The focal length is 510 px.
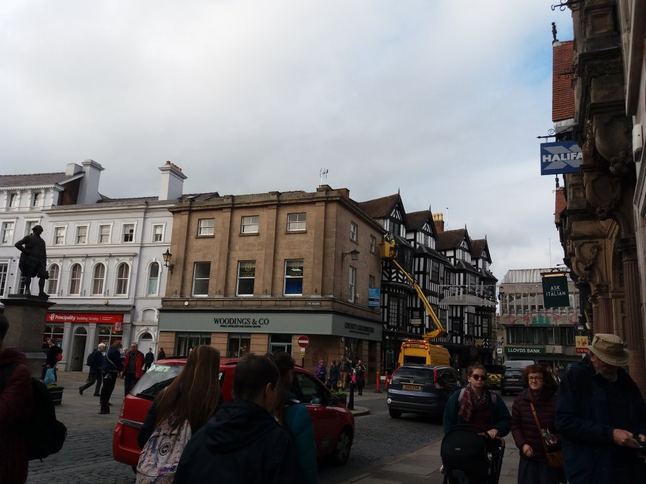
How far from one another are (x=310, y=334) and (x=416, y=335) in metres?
16.0

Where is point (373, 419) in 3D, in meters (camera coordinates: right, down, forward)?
(1.60, 5.64, 16.28)

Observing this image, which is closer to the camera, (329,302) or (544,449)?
(544,449)

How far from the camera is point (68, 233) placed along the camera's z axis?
1492 inches

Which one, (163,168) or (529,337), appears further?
(529,337)

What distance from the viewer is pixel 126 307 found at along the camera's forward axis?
1373 inches

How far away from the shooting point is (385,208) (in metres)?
41.8

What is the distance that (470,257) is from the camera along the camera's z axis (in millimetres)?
60312

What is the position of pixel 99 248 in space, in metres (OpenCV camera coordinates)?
(-16.06, 0.47, 36.84)

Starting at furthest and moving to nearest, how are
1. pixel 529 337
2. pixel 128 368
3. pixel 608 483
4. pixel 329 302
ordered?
pixel 529 337 → pixel 329 302 → pixel 128 368 → pixel 608 483

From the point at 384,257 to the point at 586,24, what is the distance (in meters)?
28.9

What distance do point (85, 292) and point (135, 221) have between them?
6.10 metres

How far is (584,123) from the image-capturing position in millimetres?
10336

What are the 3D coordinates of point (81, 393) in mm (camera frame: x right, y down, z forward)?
(-8327, 5203, 17625)

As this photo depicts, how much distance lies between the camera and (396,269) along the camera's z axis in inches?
1566

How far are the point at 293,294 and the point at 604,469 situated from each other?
90.8 feet

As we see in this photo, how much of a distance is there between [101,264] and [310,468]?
37431mm

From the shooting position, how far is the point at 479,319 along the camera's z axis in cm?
5800

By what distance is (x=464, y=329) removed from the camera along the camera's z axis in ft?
177

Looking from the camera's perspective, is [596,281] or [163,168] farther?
[163,168]

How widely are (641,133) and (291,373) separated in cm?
566

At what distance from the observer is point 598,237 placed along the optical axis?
49.5 ft

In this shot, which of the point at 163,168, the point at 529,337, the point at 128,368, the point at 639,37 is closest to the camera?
the point at 639,37
